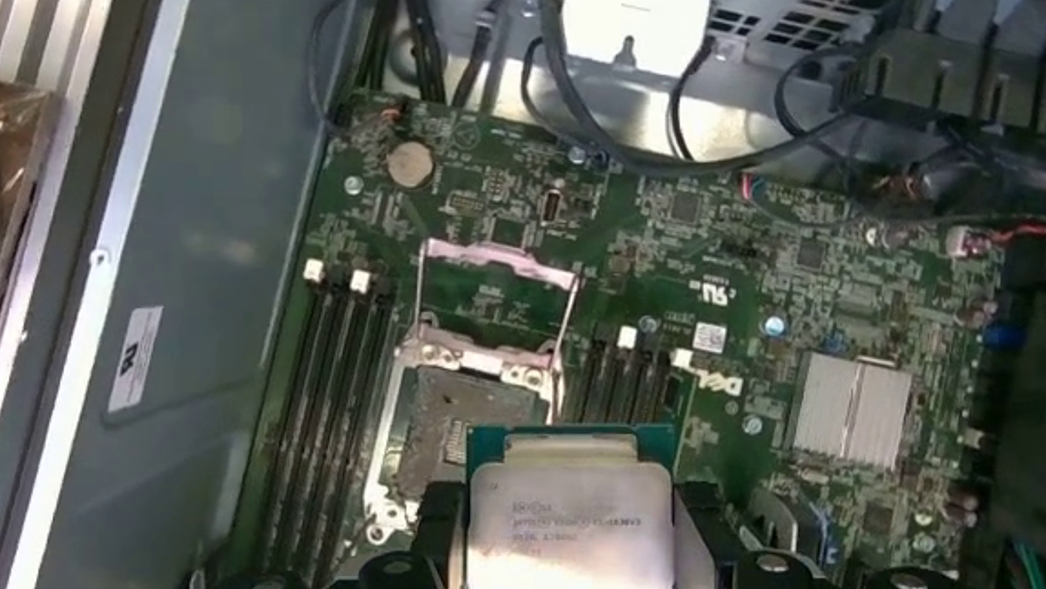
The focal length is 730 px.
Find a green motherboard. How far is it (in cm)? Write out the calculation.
Location: (802, 347)
Edge pixels: (282, 325), (959, 461)
Size in pixels = √((959 − 282)² + (461 − 325)²) = 691 px
True size ≈ 30.1 cm
Distance from the camera = focal length × true size / size in pixels = 730 × 30.1 / 691 = 31.8 cm
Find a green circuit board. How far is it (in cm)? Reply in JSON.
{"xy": [676, 258], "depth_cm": 31.9}
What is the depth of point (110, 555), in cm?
22.2
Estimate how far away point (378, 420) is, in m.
0.316
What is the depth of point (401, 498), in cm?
31.1
